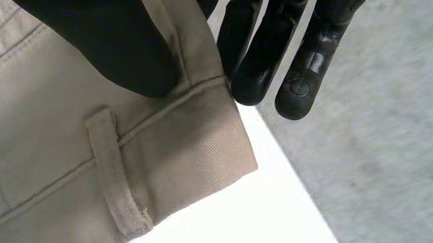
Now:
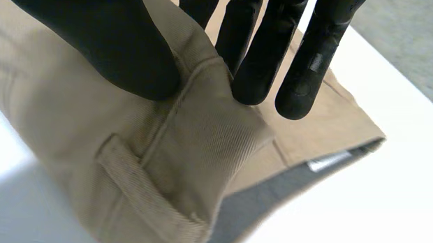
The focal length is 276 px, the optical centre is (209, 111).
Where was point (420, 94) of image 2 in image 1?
[329, 232]
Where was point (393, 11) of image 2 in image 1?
[318, 154]
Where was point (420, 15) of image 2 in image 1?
[337, 165]
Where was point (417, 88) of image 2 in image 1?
[328, 225]
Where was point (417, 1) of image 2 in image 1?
[337, 153]
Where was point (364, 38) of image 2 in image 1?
[292, 168]
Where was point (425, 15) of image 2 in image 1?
[341, 167]
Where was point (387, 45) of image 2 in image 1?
[310, 180]
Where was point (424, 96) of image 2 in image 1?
[333, 235]
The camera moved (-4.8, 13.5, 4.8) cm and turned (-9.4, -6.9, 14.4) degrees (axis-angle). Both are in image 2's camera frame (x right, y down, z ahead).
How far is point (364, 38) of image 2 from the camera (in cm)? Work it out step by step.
Same point in image 1: (292, 168)
Lens distortion: small
With the camera's turn undone = (292, 168) rotated by (9.4, 6.9, -14.4) degrees = (334, 97)
Shift in y = 97 - 38 = 59 px
Pixels from centre = 97 - 111 = -14 px
Depth = (focal length · move down - pixels from centre · move ahead) / shift = (276 · 13.5 - (-14) · 4.8) / 59 = (3726 - (-67.2)) / 59 = 3793.2 / 59 = 64.3 cm
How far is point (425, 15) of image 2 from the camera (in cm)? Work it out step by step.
Same point in image 1: (341, 167)
Lens distortion: small
With the camera's turn undone = (341, 167) rotated by (9.4, 6.9, -14.4) degrees = (388, 83)
Shift in y = 83 - 15 = 68 px
Pixels from centre = 83 - 111 = -28 px
Depth = (focal length · move down - pixels from centre · move ahead) / shift = (276 · 13.5 - (-28) · 4.8) / 68 = (3726 - (-134.4)) / 68 = 3860.4 / 68 = 56.8 cm
